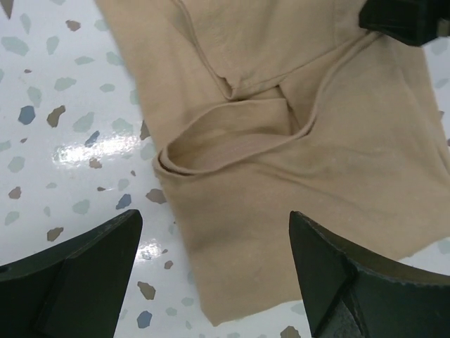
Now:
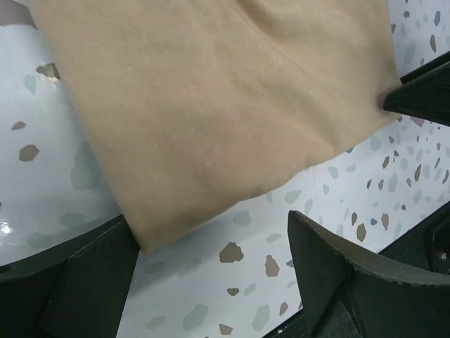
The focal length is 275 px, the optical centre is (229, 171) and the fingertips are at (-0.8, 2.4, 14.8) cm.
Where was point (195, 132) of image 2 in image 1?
[251, 257]
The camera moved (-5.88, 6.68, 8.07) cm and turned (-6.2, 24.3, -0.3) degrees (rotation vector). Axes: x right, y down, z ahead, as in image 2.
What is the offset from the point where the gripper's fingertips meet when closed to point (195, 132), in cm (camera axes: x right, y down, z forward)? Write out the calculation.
In image 1: (251, 257)
Lens distortion: small
With the camera's turn undone = (251, 257) rotated by (6.2, -24.3, 0.3) degrees = (131, 229)
Parallax in y = 229 − 132 = 97 px
Pixels from centre = 229 − 171 = 58 px
Depth = (focal length × move down − pixels from centre × move ahead) / parallax = (275 × 6.68 − 58 × 8.07) / 97 = (1837 − 468.06) / 97 = 1368.94 / 97 = 14.1 cm
Right of the camera = (x − centre x) × depth / focal length = (195 − 229) × 14.1 / 275 = -1.7 cm
Down from the camera = (y − centre y) × depth / focal length = (132 − 171) × 14.1 / 275 = -2.0 cm
From the fingertips = (right, down, depth) − fingertips = (-1.7, -2.0, 14.1) − (-0.8, 2.4, 14.8) = (-0.9, -4.4, -0.7) cm
Between the fingers? no
